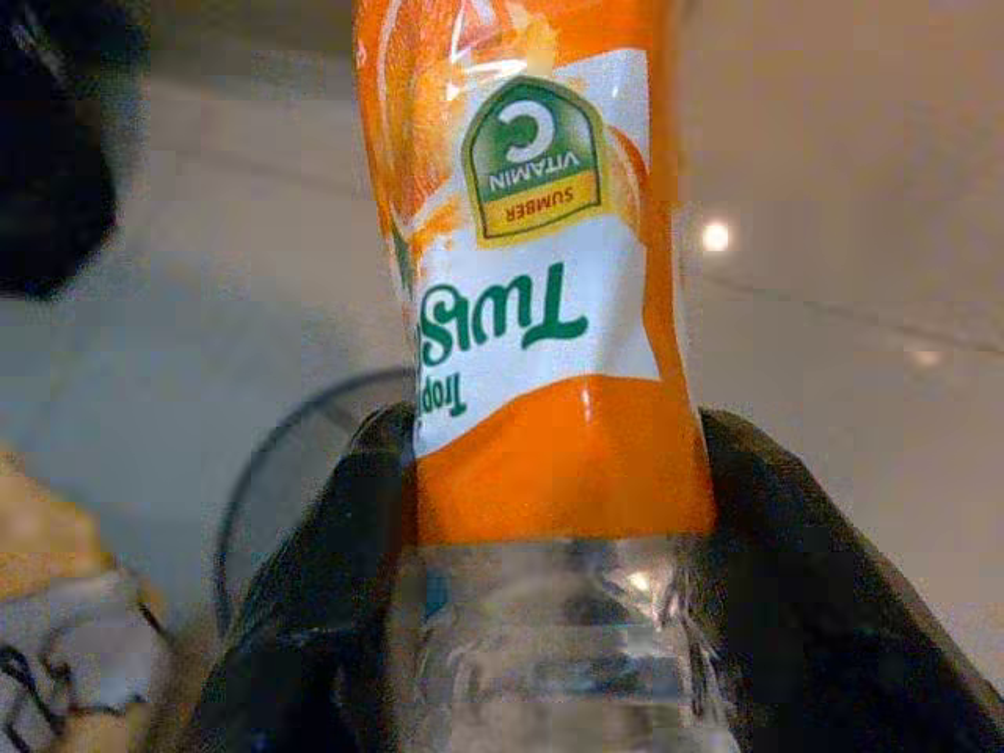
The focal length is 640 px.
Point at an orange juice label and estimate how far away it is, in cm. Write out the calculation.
Pixel: (518, 118)
Endpoints: (397, 276), (671, 254)
Apparent size = √((671 − 397)² + (276 − 254)²) = 275 px
Physical size ≈ 3.5 cm
Distance = focal length × physical size / apparent size = 640 × 3.5 / 275 = 8.1 cm
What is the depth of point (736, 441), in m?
0.078
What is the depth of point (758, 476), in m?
0.072
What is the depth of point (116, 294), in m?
0.838
